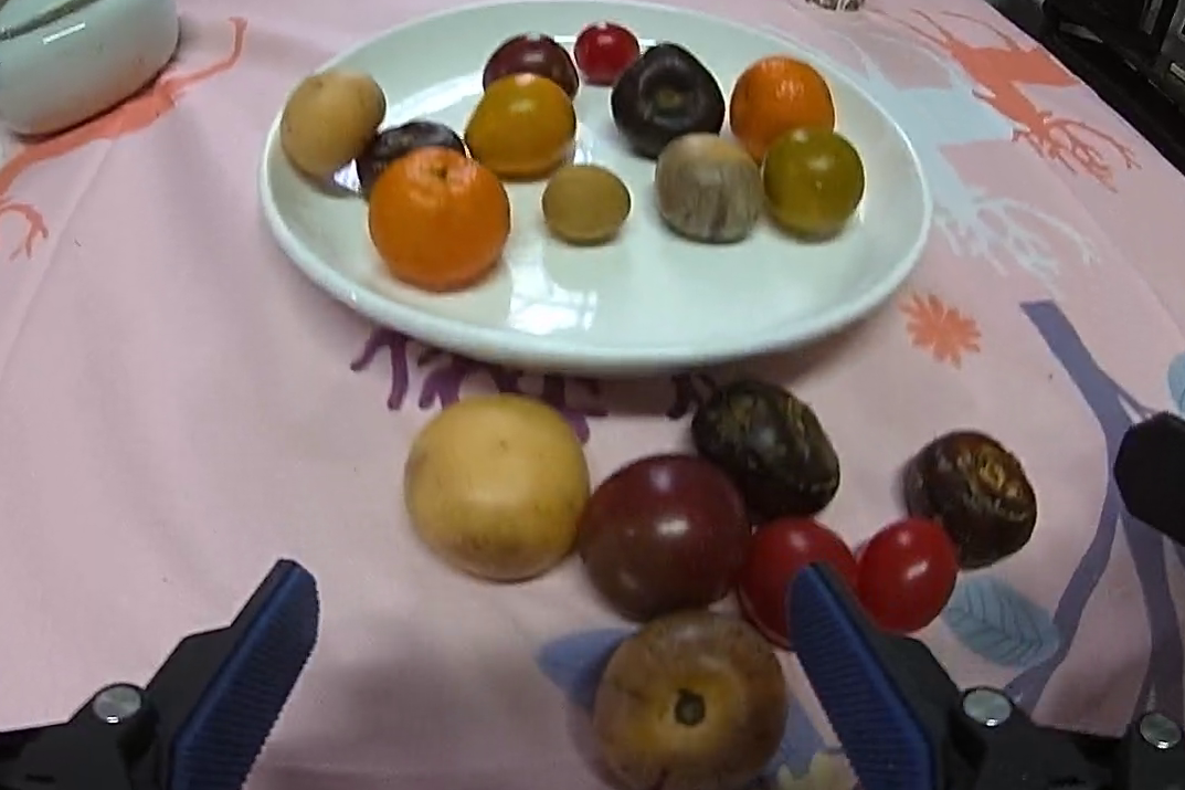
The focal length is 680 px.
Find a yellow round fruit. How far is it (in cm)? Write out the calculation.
Pixel: (496, 484)
Opposite edges: (405, 465), (584, 507)
Size in pixels = √((584 − 405)² + (507 − 465)²) = 184 px
Real size ≈ 4.3 cm
Depth = focal length × real size ÷ size in pixels = 680 × 4.3 ÷ 184 = 15.9 cm
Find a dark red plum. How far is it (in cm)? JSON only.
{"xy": [663, 535], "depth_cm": 14.1}
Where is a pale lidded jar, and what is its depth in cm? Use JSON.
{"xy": [80, 41], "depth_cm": 28.1}
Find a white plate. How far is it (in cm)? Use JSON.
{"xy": [869, 298], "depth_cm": 17.7}
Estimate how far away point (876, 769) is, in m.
0.07
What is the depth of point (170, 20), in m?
0.34
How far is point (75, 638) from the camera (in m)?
0.14
